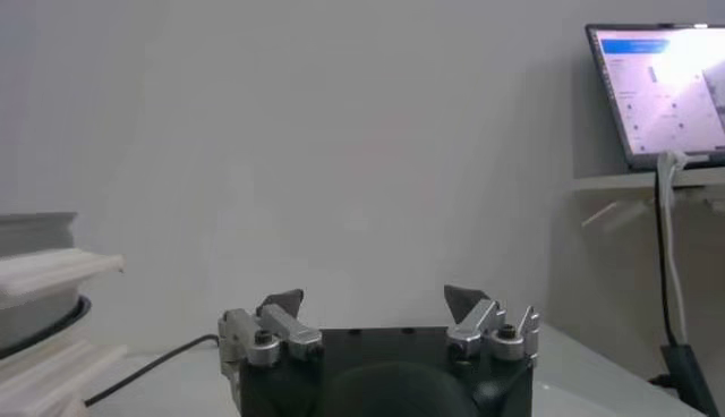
<question>Guess how far the laptop seen at (663, 92) is from the lens. (in m) Number only.</question>
<answer>0.581</answer>
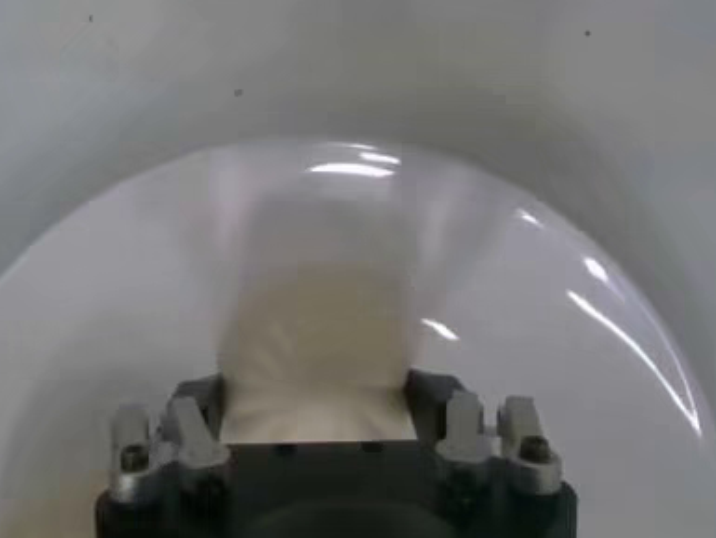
<question>Guess how far the bun seen at (317, 332) is from the lens. (in m) Number only.</question>
<answer>0.227</answer>
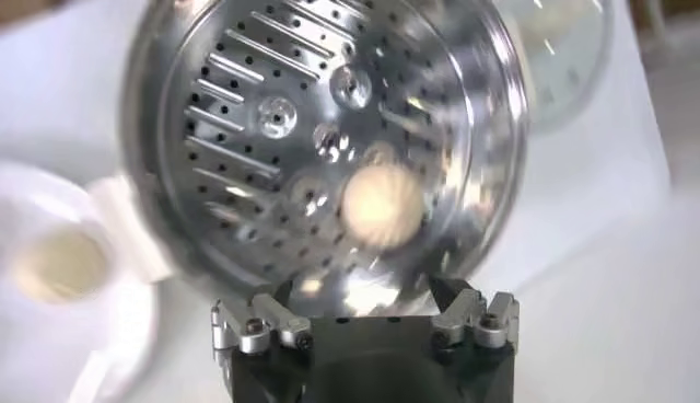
<question>Guess how far the steamer seen at (252, 131) is from the lens. (in m) Number only.</question>
<answer>0.307</answer>
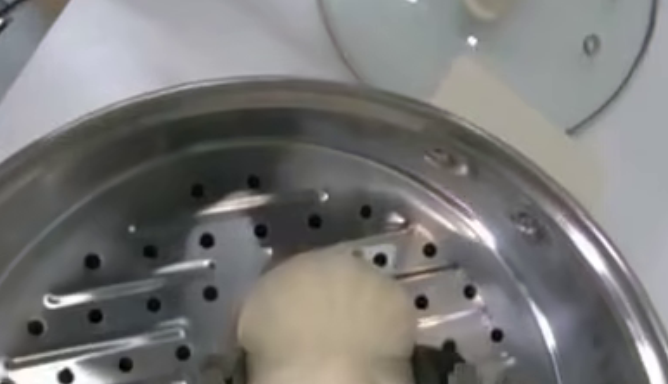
<question>Guess how far the tray seen at (90, 343) is from the lens. (in m) Number only.</question>
<answer>0.236</answer>
